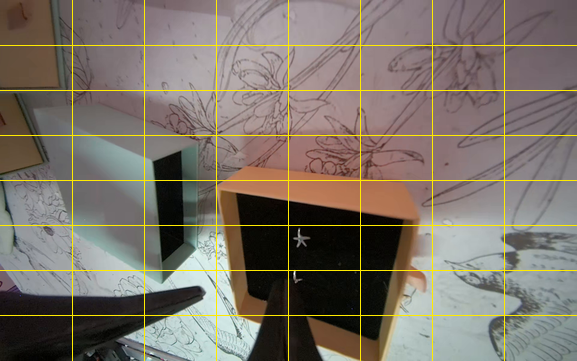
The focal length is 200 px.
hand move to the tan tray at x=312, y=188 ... Right: 0.5 inches, then up: 1.6 inches, then forward: 0.8 inches
